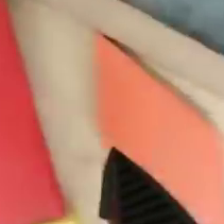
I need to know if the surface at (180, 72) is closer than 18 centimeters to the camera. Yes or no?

yes

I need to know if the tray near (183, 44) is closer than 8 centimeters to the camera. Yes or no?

no

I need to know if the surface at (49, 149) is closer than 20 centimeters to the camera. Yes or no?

yes

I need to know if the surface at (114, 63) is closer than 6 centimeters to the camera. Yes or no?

no

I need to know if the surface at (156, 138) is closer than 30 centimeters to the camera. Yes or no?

yes

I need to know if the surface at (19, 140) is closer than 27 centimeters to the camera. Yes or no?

yes

